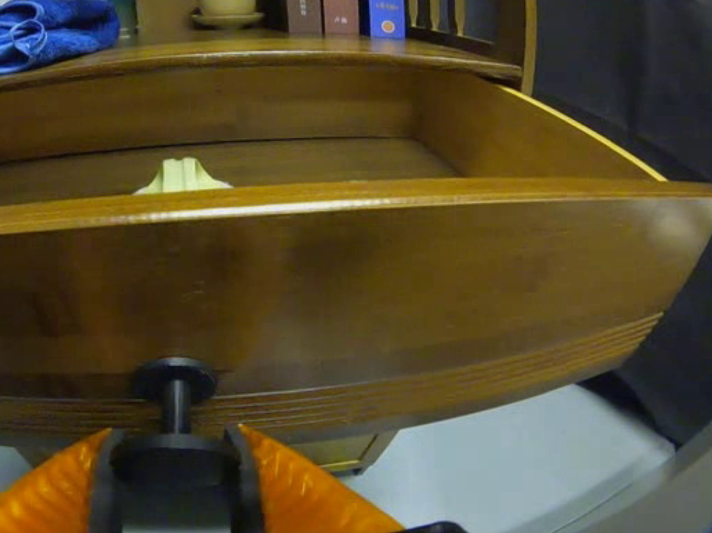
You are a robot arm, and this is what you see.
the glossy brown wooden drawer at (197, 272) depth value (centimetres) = 11
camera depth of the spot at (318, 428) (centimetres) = 17
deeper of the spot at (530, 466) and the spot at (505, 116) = spot at (530, 466)
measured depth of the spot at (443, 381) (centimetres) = 18
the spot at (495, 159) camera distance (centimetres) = 33
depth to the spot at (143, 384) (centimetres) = 13
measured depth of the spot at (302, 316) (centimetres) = 14
